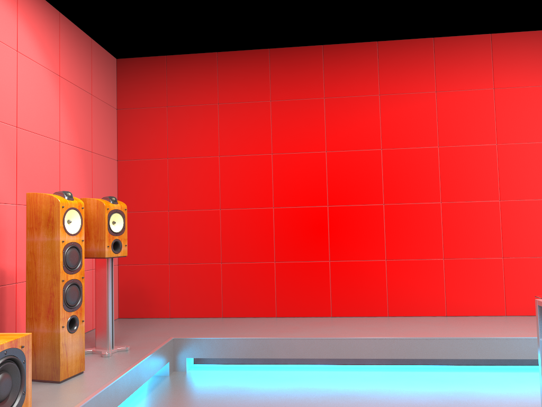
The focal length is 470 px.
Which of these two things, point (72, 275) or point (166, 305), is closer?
point (72, 275)

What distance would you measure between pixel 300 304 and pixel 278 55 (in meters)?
2.31

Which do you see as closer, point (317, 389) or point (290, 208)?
point (317, 389)

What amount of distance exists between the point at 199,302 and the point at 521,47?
3694 millimetres

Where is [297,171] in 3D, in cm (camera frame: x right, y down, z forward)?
(25, -29, 433)

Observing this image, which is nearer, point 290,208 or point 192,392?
point 192,392

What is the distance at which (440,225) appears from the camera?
4.16 m

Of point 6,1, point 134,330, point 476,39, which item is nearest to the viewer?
point 6,1

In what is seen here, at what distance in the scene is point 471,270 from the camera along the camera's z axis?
4.12 m

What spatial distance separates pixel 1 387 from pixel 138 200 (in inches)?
106

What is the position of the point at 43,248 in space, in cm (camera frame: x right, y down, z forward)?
(-126, 25, 260)

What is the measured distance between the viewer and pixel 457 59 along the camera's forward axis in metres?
4.23

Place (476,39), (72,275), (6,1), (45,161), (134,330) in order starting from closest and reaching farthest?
1. (72,275)
2. (6,1)
3. (45,161)
4. (134,330)
5. (476,39)

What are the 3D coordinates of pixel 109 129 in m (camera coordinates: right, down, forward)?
(-1.51, -0.69, 4.37)

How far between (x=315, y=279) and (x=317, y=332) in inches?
28.1

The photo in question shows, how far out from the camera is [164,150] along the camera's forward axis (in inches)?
176

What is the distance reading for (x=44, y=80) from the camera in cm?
335

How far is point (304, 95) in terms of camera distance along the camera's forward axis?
4.35m

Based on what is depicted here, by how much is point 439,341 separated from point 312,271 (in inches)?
50.7

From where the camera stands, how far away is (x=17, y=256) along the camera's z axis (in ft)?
9.82

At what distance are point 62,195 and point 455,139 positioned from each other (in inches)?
128

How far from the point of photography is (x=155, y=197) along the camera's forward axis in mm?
4458

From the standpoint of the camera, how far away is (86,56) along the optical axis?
157 inches
